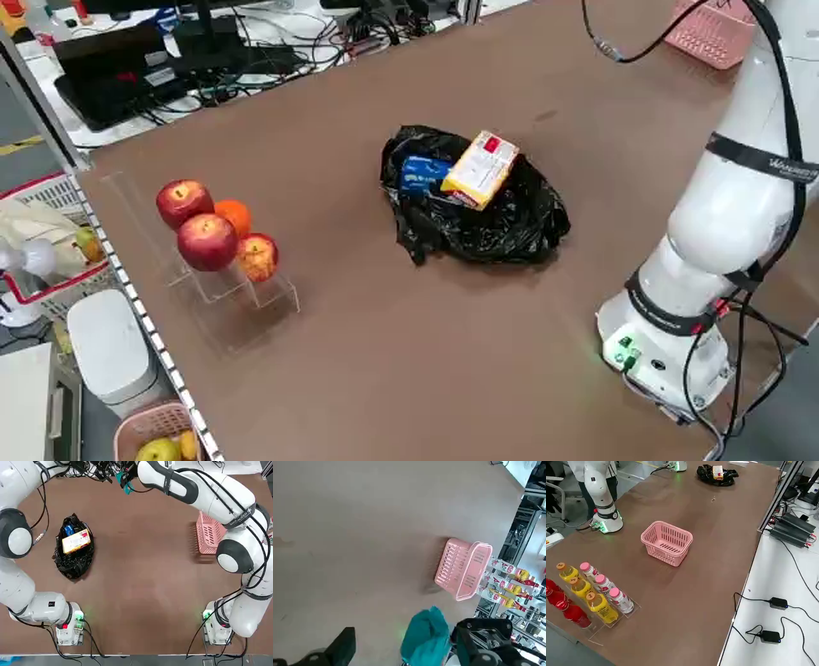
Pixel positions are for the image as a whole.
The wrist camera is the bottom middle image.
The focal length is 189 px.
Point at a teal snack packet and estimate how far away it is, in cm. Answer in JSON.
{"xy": [425, 640], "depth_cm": 20.0}
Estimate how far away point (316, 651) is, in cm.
59.7
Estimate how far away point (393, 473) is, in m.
0.541
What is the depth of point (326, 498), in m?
0.446
